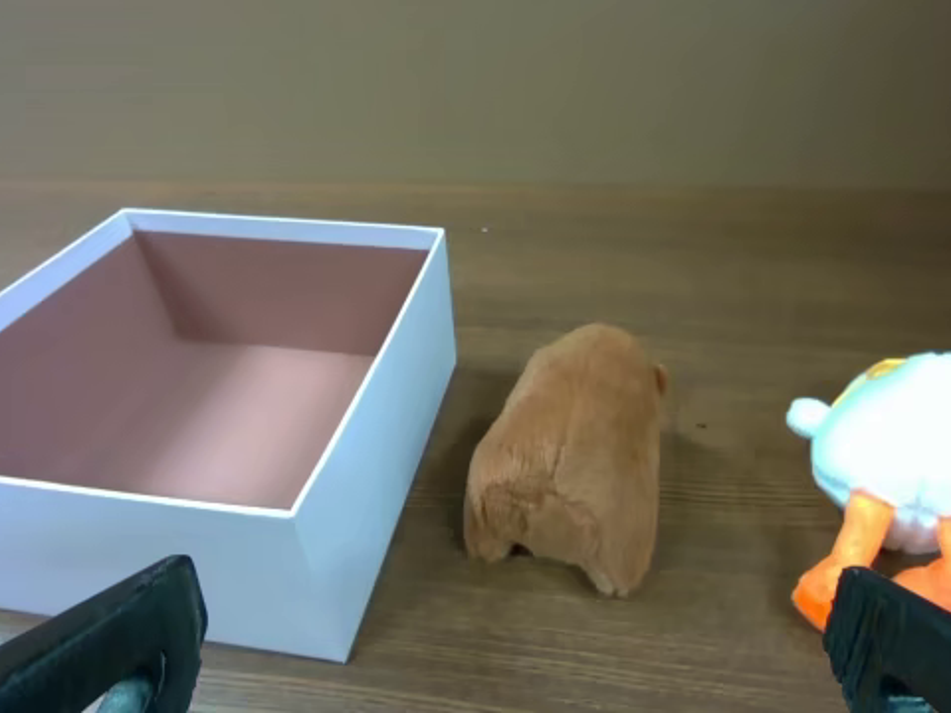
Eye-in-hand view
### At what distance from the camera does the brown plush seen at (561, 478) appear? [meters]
Roughly 0.241 m from the viewpoint.

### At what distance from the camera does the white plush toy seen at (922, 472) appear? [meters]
Roughly 0.253 m from the viewpoint.

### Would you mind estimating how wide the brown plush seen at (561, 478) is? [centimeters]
7.3 cm or so.

